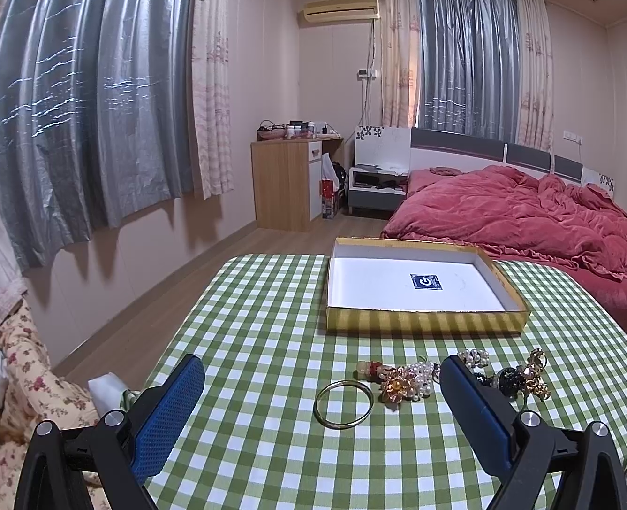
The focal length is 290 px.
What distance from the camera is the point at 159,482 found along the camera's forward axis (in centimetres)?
32.8

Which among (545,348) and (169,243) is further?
(169,243)

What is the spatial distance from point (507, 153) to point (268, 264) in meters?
4.95

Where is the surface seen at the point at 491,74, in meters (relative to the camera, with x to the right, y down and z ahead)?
(3.167, -3.372, 3.757)

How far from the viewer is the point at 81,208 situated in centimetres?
188.1

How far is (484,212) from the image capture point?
2.17 metres

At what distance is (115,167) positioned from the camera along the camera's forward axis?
2247mm

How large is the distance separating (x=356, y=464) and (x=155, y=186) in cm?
328.9

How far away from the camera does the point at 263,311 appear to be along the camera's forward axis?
31.73 inches

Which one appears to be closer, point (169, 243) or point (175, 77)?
point (175, 77)

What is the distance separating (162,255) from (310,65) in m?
4.62

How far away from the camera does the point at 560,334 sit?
0.63 m

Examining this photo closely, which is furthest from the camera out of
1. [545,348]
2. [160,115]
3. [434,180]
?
[434,180]

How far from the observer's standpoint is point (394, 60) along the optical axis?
173.10 inches

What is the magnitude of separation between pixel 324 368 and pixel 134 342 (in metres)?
2.58

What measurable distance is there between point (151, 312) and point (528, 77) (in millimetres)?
6852

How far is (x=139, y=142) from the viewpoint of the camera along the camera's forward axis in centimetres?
250.4

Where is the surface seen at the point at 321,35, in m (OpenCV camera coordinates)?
(0.125, -4.482, 4.645)

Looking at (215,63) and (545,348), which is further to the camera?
(215,63)

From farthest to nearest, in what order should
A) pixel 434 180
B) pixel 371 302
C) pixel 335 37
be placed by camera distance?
1. pixel 335 37
2. pixel 434 180
3. pixel 371 302

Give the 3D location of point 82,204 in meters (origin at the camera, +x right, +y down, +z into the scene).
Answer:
(-1.993, -0.479, 1.878)

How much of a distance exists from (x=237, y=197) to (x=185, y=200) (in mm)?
1061

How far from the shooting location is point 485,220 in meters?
2.01
